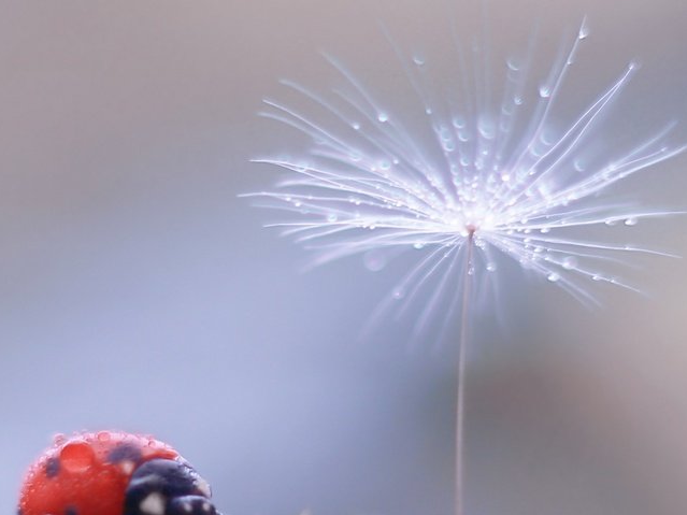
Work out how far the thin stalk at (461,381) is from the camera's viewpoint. approximately 4.7 centimetres
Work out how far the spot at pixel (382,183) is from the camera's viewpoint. approximately 5.4 centimetres
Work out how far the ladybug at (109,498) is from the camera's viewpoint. approximately 4.7 centimetres
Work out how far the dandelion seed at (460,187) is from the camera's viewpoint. approximately 5.2 centimetres
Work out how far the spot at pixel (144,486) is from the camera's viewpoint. approximately 4.6 centimetres
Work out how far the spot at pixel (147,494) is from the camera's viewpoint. approximately 4.6 centimetres
